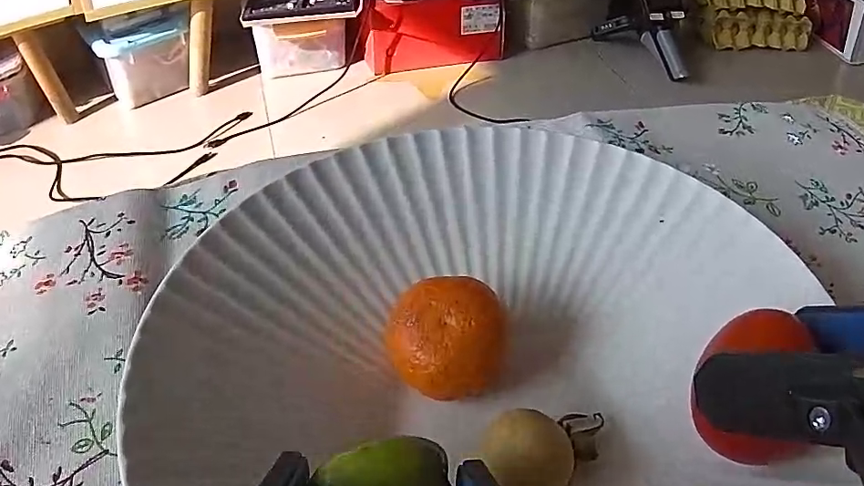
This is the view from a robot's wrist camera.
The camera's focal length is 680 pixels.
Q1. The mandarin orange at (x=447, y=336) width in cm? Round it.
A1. 4

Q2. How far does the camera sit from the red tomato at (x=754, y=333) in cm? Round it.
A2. 15

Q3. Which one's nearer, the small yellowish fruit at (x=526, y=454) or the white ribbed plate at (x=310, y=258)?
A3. small yellowish fruit

